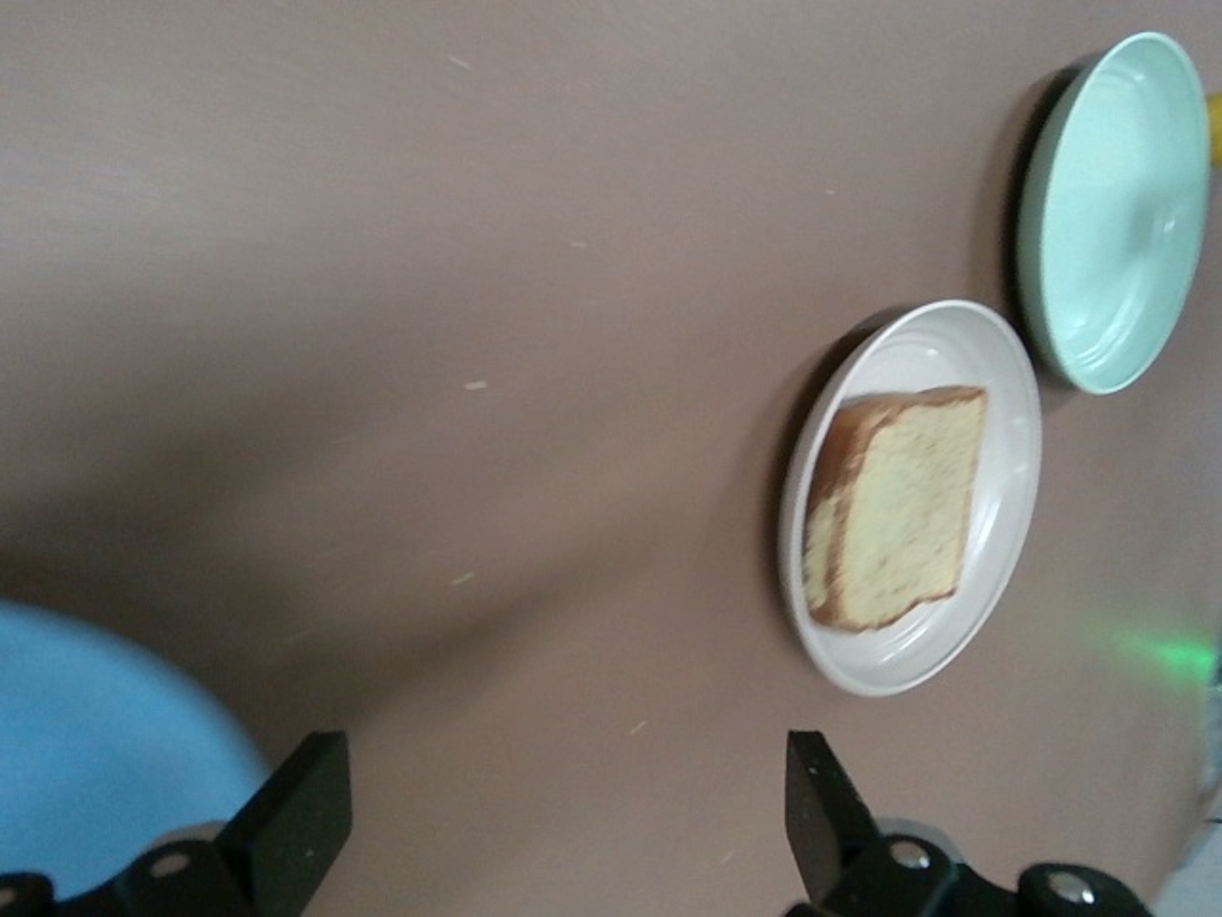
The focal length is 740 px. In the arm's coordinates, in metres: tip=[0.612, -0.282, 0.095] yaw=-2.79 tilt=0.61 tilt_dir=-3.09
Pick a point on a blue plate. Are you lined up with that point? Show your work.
Blue plate: pixel (96, 747)
Going straight down, the gripper lands at: (413, 589)
Gap right in the picture: about -0.092 m
Gap up in the picture: about -0.016 m
Picture right, in the arm's axes = (cos(yaw), sin(yaw)) = (cos(-2.79), sin(-2.79)) = (-0.939, -0.344)
Picture up, in the arm's axes = (-sin(yaw), cos(yaw)) = (0.344, -0.939)
Move = gap right * picture right + gap up * picture up = -0.092 * (-0.939, -0.344) + (-0.016) * (0.344, -0.939) = (0.081, 0.047) m
Target = tip + move = (0.612, -0.282) + (0.081, 0.047) = (0.693, -0.235) m
Length of the move = sqrt(0.081^2 + 0.047^2) = 0.094 m
Lined up (within 0.02 m)? 0.094 >= 0.02, so no
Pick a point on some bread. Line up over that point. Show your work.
Bread: pixel (900, 505)
Going straight down, the gripper lands at: (413, 589)
Gap right in the picture: about 0.218 m
Gap up in the picture: about -0.006 m, after correcting for the viewing angle (in raw pixels, the point is above the landing spot)
Picture right, in the arm's axes = (cos(yaw), sin(yaw)) = (cos(-2.79), sin(-2.79)) = (-0.939, -0.344)
Picture up, in the arm's axes = (-sin(yaw), cos(yaw)) = (0.344, -0.939)
Move = gap right * picture right + gap up * picture up = 0.218 * (-0.939, -0.344) + (-0.006) * (0.344, -0.939) = (-0.207, -0.069) m
Target = tip + move = (0.612, -0.282) + (-0.207, -0.069) = (0.405, -0.351) m
Length of the move = sqrt((-0.207)^2 + (-0.069)^2) = 0.218 m
Lined up before the move (within 0.02 m)? 0.218 >= 0.02, so no
